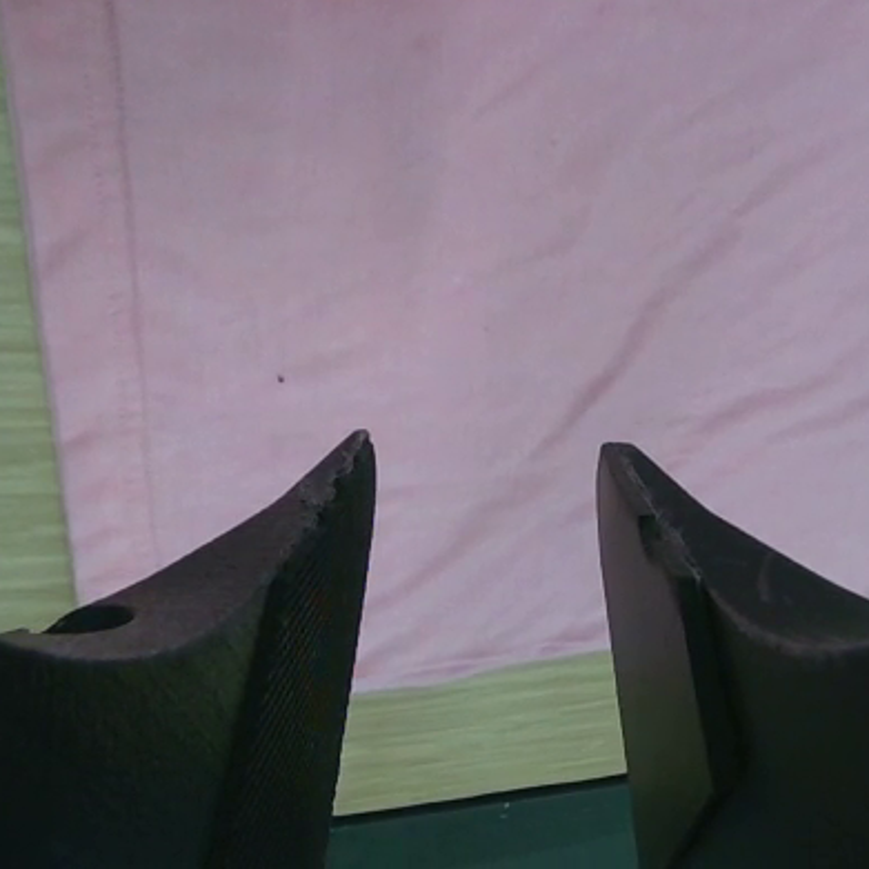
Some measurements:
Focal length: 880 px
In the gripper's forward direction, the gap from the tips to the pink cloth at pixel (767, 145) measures 0.130m.
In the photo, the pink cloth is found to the right of the gripper.
